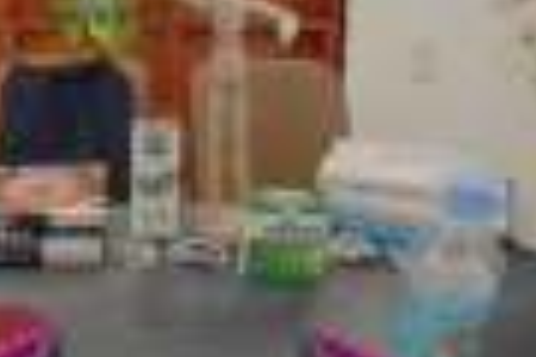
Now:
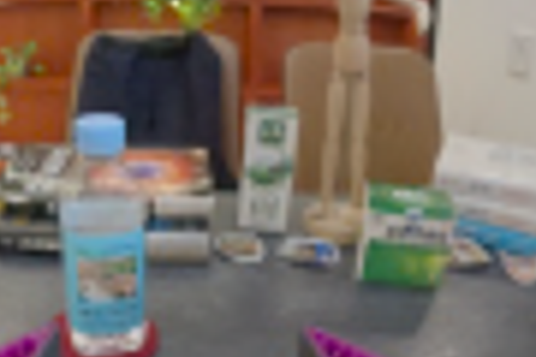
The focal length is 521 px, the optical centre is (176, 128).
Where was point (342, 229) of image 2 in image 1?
[229, 231]
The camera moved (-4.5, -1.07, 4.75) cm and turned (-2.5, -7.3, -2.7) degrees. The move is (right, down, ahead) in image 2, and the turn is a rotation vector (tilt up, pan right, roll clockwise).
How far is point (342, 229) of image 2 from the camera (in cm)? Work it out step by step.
Same point in image 1: (229, 231)
Lens distortion: too large to triangulate
Depth by eye ≈ 53.5 cm
